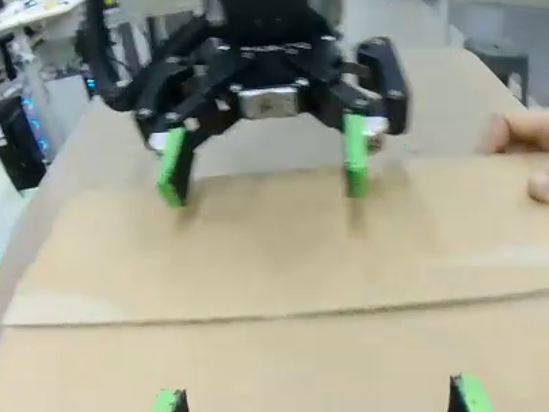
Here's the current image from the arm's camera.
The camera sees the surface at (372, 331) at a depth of 7.4 inches.
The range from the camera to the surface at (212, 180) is 11.5 inches.
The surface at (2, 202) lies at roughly 24.8 inches from the camera.
